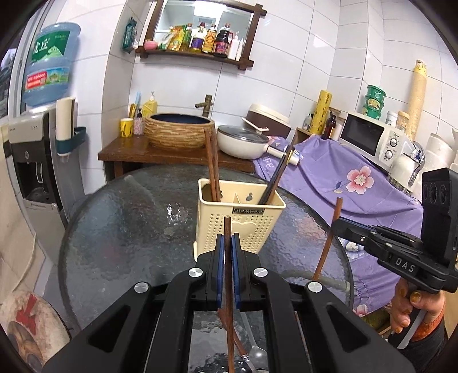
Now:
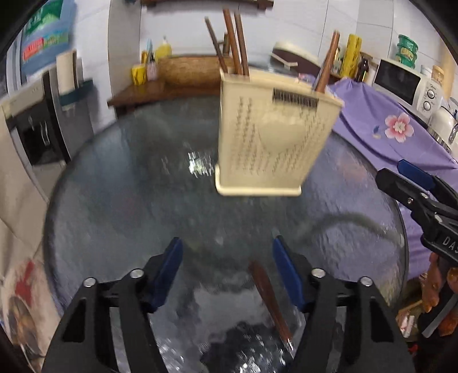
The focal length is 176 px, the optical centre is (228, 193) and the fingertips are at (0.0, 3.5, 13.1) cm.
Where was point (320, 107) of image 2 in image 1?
[266, 212]
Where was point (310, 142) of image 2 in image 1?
[260, 231]
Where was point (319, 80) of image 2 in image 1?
[274, 182]
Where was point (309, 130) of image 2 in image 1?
[259, 224]
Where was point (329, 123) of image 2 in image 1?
[274, 218]
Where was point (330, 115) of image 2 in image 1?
[275, 214]
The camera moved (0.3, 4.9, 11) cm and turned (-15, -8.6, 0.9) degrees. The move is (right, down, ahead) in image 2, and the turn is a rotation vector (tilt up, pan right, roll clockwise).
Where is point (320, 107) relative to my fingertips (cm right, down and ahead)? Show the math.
Same point in image 1: (266, 212)
Lens distortion: too large to triangulate
Depth by eye ≈ 15.5 cm
Right of the camera ≈ 9.9 cm
Down from the camera ≈ -9.2 cm
Offset = (right, down, depth) − fingertips = (9.9, -9.2, 15.5) − (0.0, 3.5, 13.1) = (9.9, -12.7, 2.4) cm
Between the fingers? no
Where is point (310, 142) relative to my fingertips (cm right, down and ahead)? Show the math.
Same point in image 1: (260, 231)
Lens distortion: too large to triangulate
Depth by eye ≈ 19.2 cm
Right of the camera ≈ 10.0 cm
Down from the camera ≈ -6.1 cm
Offset = (right, down, depth) − fingertips = (10.0, -6.1, 19.2) − (0.0, 3.5, 13.1) = (10.0, -9.6, 6.1) cm
Between the fingers? no
